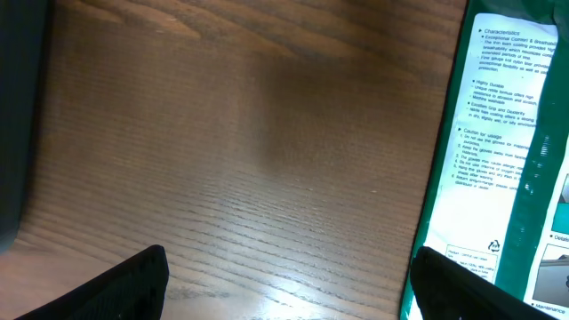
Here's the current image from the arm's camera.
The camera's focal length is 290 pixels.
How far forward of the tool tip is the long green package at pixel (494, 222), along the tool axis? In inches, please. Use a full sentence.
The remaining forward travel before the fingers are even with the long green package at pixel (494, 222) is 3 inches.
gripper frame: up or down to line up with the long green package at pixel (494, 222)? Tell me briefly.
Shift down.
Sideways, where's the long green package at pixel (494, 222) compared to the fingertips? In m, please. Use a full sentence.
The left-right offset of the long green package at pixel (494, 222) with respect to the end effector is 0.14 metres right.
